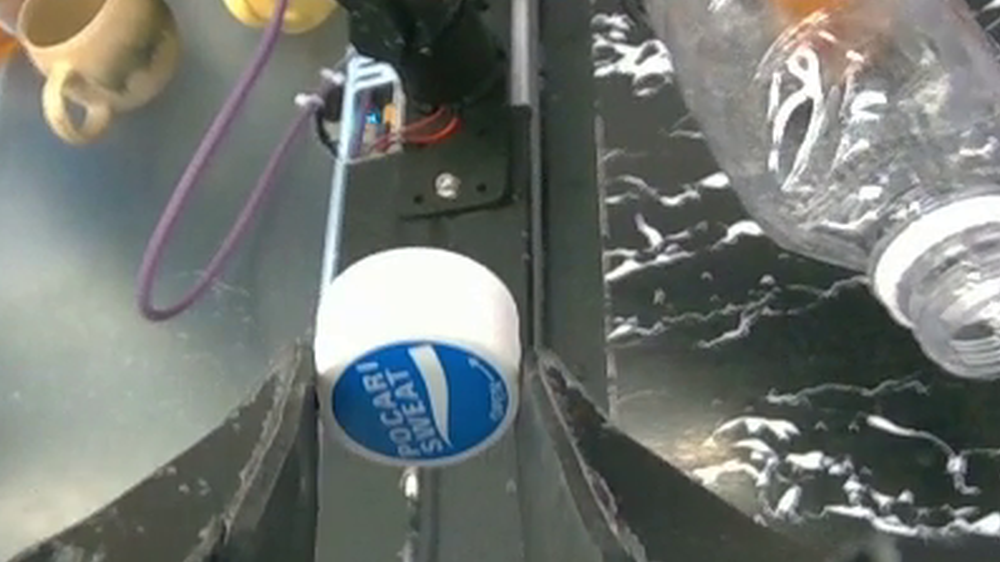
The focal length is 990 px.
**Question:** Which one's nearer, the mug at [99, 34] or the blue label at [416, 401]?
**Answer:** blue label

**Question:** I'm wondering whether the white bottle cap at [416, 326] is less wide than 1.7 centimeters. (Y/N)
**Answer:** N

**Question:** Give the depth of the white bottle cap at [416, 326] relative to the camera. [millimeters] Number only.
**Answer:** 129

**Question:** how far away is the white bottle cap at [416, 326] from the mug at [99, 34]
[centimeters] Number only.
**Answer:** 60.1

